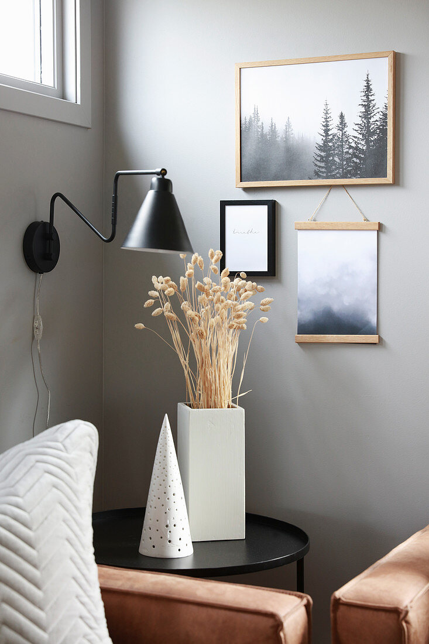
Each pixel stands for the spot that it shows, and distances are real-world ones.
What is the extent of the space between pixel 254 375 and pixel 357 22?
3.75 feet

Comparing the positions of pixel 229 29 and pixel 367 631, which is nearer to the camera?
pixel 367 631

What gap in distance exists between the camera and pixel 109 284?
7.77 ft

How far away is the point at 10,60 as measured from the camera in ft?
6.68

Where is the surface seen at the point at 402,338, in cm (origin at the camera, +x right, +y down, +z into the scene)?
(57, 5, 207)

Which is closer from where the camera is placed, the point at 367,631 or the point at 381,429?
the point at 367,631

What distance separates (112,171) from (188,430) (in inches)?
39.4

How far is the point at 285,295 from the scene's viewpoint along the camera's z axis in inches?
85.7

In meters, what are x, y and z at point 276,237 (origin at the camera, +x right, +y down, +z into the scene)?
(0.20, -0.27, 2.19)

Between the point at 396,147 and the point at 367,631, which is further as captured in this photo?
the point at 396,147

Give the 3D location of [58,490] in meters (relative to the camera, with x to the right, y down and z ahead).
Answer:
(-0.26, 0.29, 1.15)

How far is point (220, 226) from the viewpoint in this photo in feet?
7.26

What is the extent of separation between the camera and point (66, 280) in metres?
2.18

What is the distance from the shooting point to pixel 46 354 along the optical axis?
2.09 m

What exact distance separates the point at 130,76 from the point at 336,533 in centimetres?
166

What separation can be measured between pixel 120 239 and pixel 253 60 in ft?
2.42

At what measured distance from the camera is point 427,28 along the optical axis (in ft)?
6.61

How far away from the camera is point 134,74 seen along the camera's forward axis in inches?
91.4

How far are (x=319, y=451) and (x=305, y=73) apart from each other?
3.91 ft

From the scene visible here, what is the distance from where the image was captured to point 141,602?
1395 mm

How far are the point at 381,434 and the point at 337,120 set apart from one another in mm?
981
